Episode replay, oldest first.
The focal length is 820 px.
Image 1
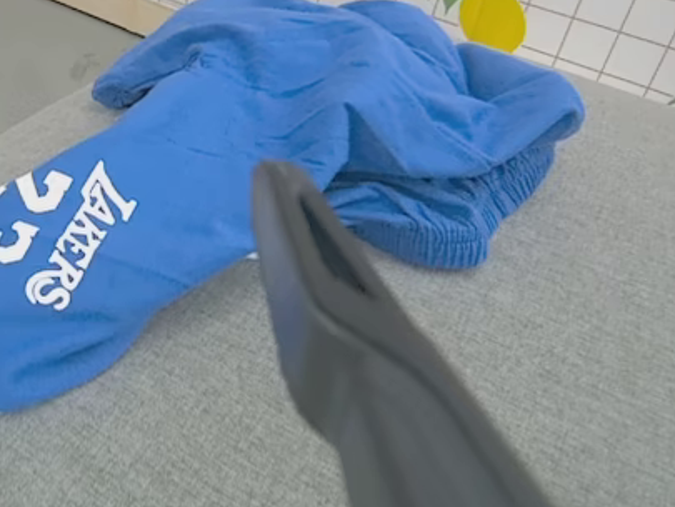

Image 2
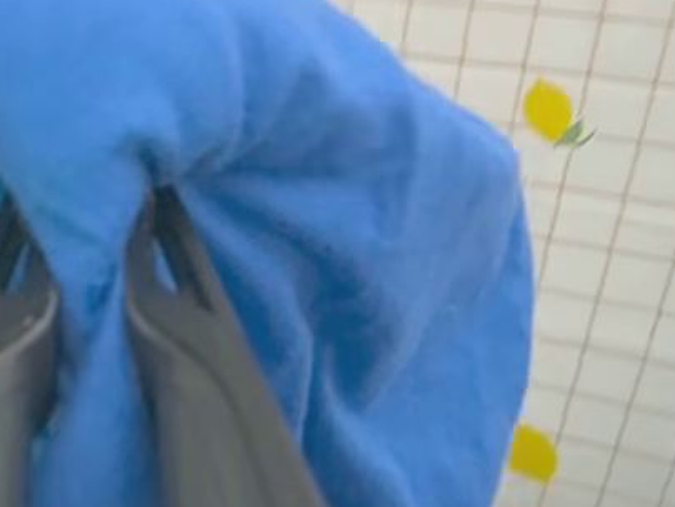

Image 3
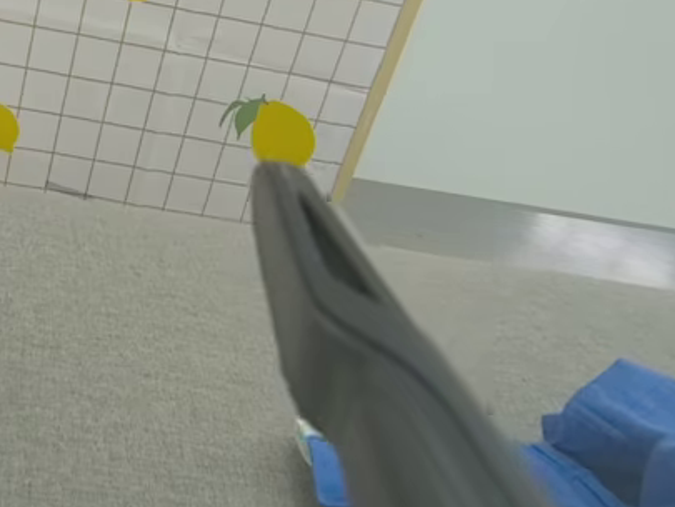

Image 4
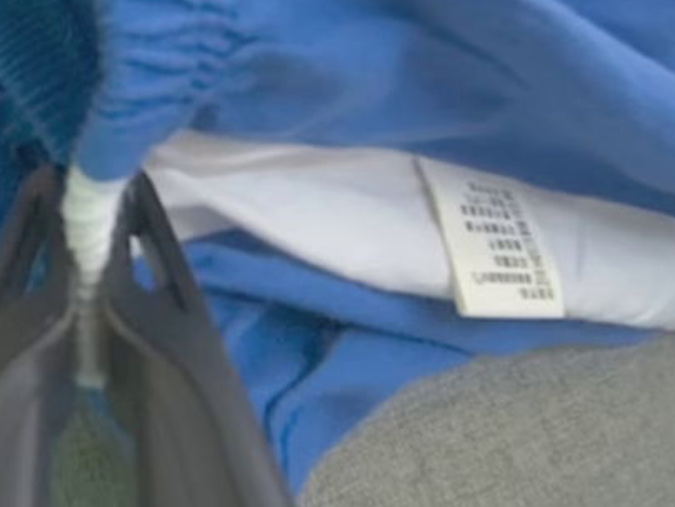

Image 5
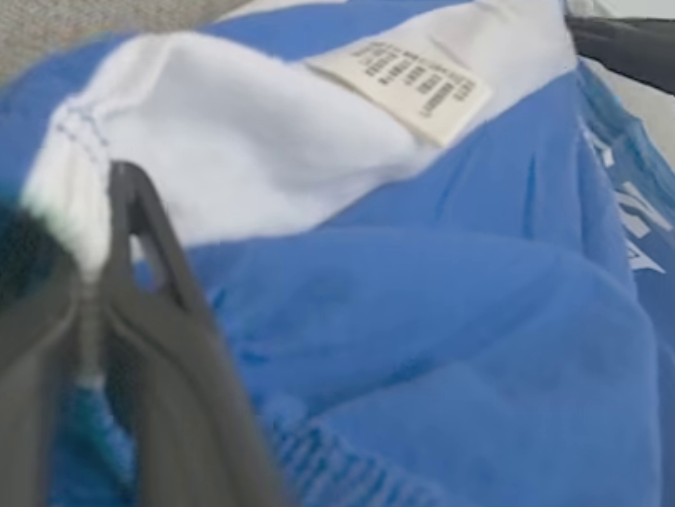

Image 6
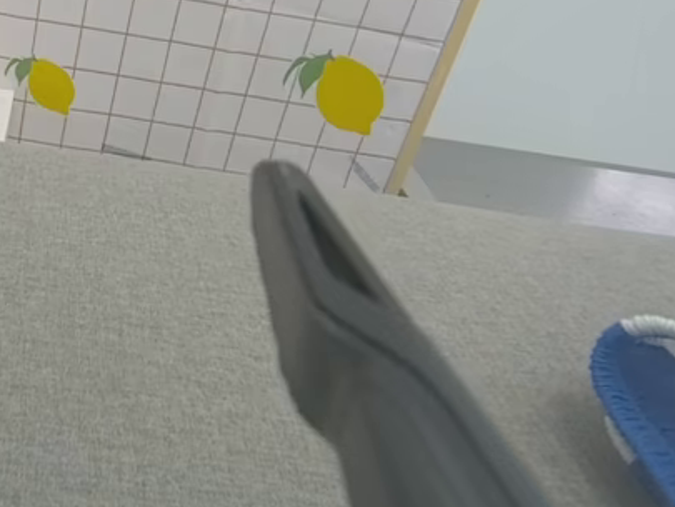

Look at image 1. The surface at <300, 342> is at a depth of 3.7 in.
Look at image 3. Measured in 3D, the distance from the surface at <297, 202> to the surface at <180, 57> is 32.5 in.
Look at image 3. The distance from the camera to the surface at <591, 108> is 50.7 in.
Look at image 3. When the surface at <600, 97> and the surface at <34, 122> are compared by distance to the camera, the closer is the surface at <34, 122>.
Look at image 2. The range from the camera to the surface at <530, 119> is 30.8 in.
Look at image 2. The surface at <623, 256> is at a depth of 32.8 in.
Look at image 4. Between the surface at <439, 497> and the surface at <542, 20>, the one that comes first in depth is the surface at <542, 20>.
